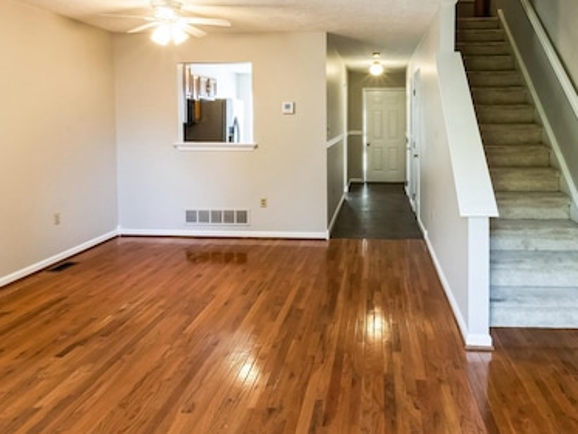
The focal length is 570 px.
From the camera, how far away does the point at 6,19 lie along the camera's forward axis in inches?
187

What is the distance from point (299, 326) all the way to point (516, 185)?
214 centimetres

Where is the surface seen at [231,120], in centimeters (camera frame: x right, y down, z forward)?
(-81, -141, 855)

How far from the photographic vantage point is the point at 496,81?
5.42 m

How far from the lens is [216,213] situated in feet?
21.6

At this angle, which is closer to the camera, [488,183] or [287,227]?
[488,183]

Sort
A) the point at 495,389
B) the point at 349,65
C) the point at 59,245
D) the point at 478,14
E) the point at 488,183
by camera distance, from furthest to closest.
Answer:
1. the point at 349,65
2. the point at 478,14
3. the point at 59,245
4. the point at 488,183
5. the point at 495,389

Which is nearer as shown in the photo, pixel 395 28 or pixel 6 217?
pixel 6 217

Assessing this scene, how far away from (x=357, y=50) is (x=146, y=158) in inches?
121

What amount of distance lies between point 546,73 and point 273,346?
328 cm

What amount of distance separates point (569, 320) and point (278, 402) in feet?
6.53

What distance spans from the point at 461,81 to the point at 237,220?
10.5 ft

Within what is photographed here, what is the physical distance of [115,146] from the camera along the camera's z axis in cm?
667

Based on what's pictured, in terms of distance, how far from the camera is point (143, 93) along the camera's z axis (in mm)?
6558

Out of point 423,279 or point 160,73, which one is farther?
point 160,73

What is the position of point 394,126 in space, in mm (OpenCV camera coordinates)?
(2115, -1809, 11284)

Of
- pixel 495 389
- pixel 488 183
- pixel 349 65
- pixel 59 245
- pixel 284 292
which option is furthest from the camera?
pixel 349 65

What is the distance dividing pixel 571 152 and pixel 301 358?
2.63 metres

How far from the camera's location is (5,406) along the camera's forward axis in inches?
108

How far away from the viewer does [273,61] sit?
20.5 ft

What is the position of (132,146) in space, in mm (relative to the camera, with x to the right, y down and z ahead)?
(-1726, -785, 6662)

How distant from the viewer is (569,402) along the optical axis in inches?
98.8

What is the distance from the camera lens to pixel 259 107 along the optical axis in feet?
20.8
